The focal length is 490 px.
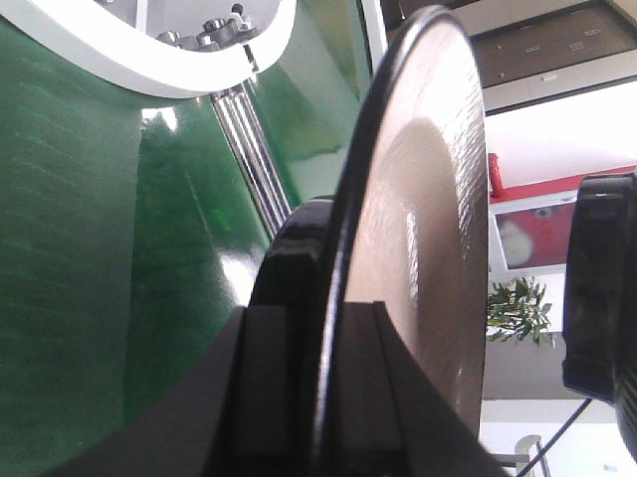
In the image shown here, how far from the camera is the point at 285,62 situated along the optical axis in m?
0.722

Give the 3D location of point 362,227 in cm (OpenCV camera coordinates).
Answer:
(1.9, 0.2, 15.9)

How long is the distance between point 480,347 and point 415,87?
17.8 cm

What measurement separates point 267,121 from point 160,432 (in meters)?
0.599

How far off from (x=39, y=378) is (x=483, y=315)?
0.268 metres

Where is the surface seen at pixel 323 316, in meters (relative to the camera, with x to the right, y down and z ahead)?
(0.004, 0.018, 0.089)

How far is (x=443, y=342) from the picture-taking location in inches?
9.53

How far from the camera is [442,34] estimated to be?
0.457ft

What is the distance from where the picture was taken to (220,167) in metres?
0.518

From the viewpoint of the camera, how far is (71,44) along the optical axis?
1.153ft

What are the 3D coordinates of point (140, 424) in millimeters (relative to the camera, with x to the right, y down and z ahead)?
(-24, 30, 72)

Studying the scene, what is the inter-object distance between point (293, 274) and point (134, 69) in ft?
1.080

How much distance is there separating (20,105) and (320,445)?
32.8 centimetres

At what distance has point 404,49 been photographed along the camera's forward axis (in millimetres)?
112

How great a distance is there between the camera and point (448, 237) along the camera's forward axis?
0.778ft

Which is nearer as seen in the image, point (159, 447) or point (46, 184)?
point (159, 447)

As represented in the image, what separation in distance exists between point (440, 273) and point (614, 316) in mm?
78

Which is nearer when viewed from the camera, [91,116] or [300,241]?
[300,241]

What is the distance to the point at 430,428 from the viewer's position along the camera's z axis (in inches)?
2.90

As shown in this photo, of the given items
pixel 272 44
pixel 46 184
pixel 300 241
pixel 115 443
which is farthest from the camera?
pixel 272 44

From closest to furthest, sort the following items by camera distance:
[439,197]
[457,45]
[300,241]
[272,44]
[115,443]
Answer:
[115,443]
[300,241]
[457,45]
[439,197]
[272,44]

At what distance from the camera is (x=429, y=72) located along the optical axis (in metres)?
0.150

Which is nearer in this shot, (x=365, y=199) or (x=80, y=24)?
(x=365, y=199)
